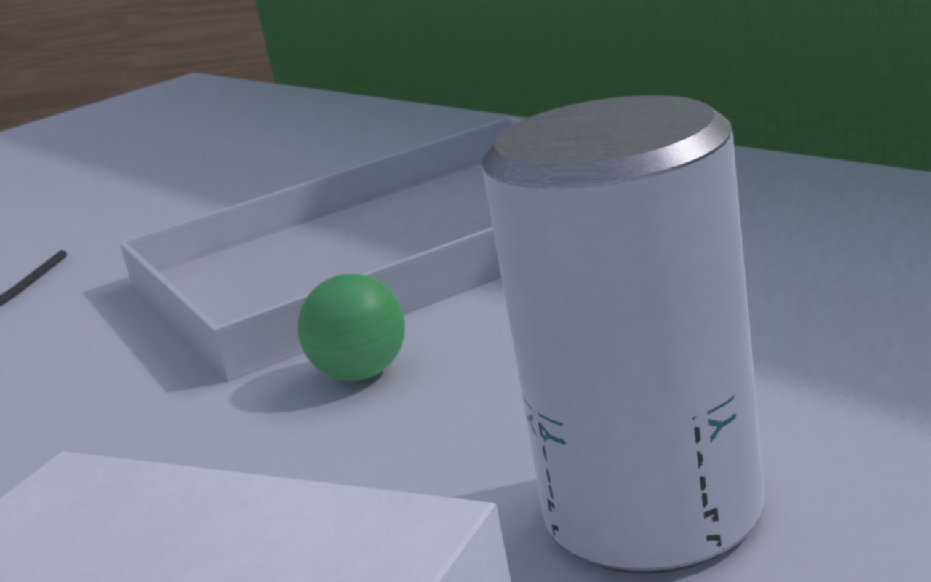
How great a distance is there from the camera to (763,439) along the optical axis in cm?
39.2

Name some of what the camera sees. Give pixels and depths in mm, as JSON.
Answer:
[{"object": "can", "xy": [630, 327], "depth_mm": 304}]

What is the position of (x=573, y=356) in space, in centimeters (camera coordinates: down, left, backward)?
(1.7, -2.8, -31.2)

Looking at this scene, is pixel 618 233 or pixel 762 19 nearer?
pixel 618 233

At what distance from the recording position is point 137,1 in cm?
392.0

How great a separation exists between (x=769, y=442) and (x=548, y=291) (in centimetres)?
12.3

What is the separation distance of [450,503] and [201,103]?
0.840 m

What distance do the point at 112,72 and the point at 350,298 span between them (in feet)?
12.597

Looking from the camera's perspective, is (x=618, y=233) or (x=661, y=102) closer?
(x=618, y=233)

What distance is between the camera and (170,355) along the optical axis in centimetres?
54.1

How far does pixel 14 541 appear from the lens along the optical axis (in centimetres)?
26.8

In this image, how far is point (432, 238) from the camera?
2.014 ft

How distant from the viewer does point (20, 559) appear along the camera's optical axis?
26.0 centimetres

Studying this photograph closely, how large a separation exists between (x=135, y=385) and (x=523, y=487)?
20.6cm

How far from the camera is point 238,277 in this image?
2.001 feet

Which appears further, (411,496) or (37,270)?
(37,270)

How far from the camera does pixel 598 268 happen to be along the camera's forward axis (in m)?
0.298

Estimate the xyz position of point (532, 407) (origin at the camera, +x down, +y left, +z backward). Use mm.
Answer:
(32, -19, -335)
